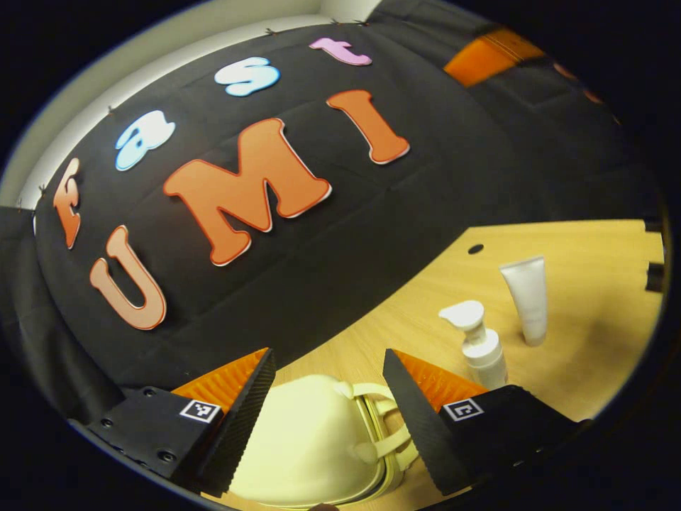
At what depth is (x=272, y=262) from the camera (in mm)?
539

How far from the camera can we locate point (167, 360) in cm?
46.0

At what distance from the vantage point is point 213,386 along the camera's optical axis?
3.27 inches

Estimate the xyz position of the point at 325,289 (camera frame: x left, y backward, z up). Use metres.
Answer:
(0.039, -0.585, -0.100)

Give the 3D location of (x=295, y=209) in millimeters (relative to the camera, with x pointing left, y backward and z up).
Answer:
(105, -517, 123)

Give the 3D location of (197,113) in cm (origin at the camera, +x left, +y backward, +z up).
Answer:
(34.8, -37.4, 40.8)

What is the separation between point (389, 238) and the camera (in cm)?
61.1

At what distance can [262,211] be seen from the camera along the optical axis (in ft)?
1.632

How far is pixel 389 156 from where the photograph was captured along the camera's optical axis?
562mm

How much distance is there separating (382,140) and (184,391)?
0.675 metres

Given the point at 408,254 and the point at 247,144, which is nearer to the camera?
the point at 247,144

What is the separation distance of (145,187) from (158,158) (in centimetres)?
9.0

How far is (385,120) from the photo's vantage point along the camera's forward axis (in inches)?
21.10

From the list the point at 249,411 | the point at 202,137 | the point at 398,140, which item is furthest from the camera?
the point at 398,140

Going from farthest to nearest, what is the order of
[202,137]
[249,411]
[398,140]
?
[398,140], [202,137], [249,411]

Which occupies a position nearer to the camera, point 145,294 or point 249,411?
point 249,411

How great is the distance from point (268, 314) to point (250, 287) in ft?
0.313

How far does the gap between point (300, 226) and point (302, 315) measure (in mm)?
265

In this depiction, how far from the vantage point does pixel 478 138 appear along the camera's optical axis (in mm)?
508

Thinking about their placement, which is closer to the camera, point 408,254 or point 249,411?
point 249,411

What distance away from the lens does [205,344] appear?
0.503 m

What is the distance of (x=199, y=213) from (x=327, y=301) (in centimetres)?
41.1

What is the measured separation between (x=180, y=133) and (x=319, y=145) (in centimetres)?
36.7
